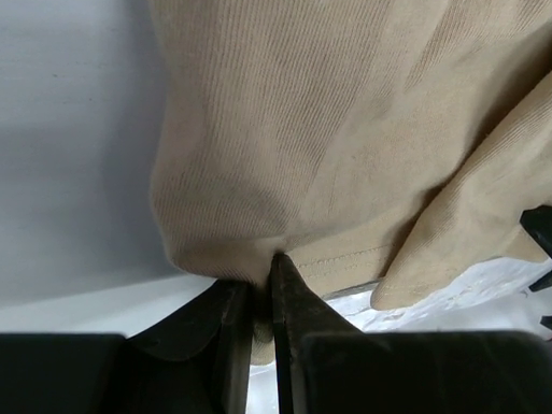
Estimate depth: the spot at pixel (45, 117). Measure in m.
About 0.077 meters.

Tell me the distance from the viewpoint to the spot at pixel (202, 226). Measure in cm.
About 10.4 centimeters.

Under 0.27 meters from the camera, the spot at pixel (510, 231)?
Yes.

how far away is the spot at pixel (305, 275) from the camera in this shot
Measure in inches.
About 4.5 inches.

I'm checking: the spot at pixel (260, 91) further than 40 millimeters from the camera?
Yes.

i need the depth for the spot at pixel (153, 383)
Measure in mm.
About 55 millimeters.

